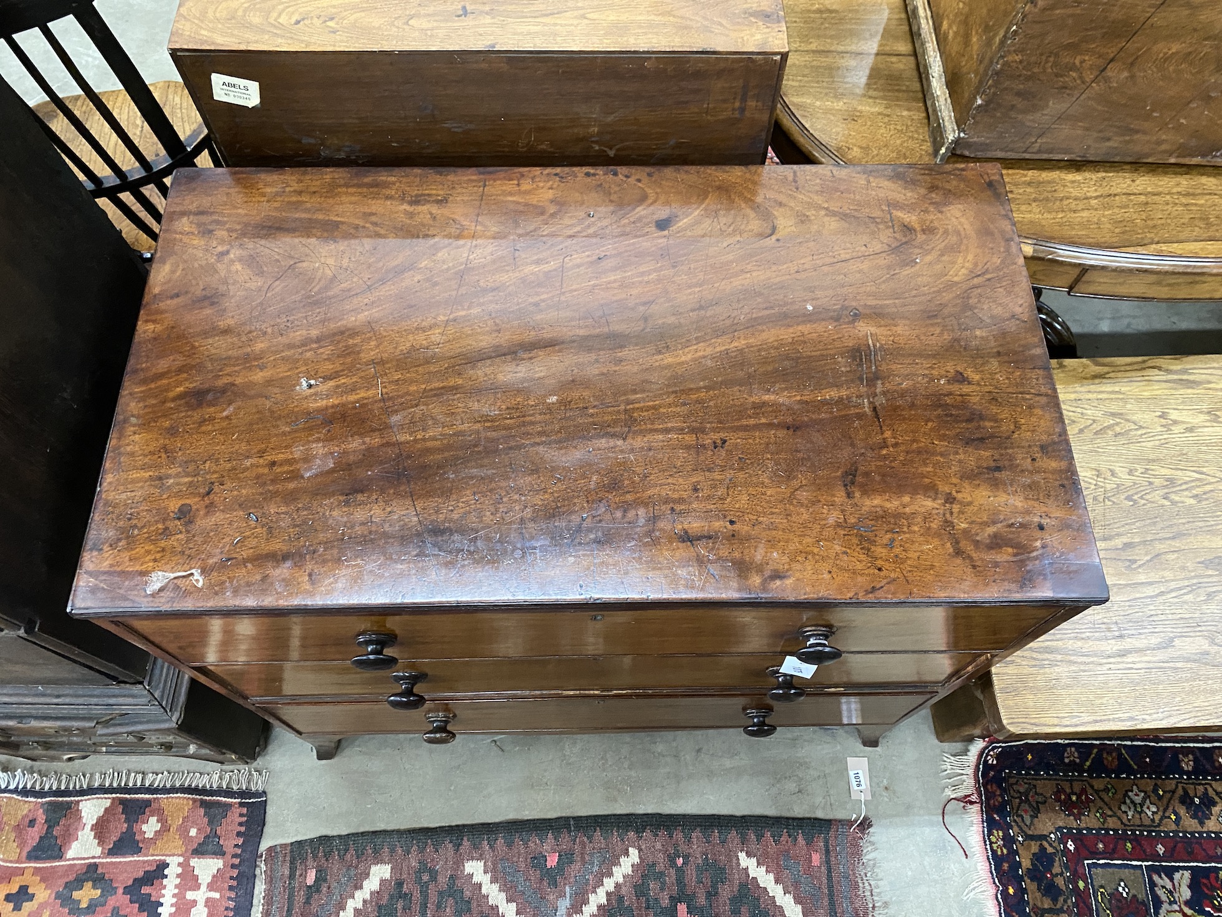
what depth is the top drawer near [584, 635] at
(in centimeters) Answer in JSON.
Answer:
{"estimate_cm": 90.6}
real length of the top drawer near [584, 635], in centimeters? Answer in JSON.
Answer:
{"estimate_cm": 86.0}
